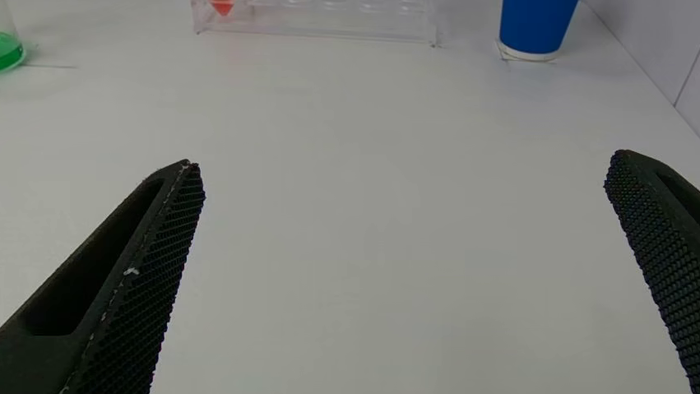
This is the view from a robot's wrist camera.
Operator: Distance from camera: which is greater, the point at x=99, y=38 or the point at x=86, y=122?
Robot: the point at x=99, y=38
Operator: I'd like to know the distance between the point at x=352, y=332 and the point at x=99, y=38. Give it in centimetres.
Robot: approx. 40.5 cm
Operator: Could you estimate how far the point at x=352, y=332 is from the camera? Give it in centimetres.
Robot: approx. 25.7 cm
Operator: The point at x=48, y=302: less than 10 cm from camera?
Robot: yep
